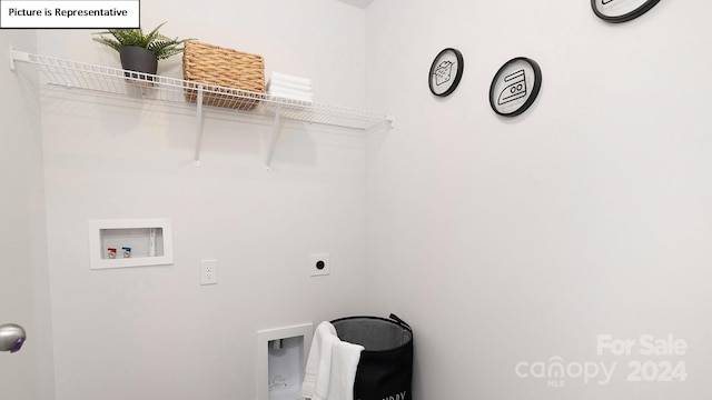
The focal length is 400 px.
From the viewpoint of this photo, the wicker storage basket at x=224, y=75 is 1.86 m away.
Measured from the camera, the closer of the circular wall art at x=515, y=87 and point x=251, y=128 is the circular wall art at x=515, y=87.
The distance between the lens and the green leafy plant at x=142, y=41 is 1.73 m.
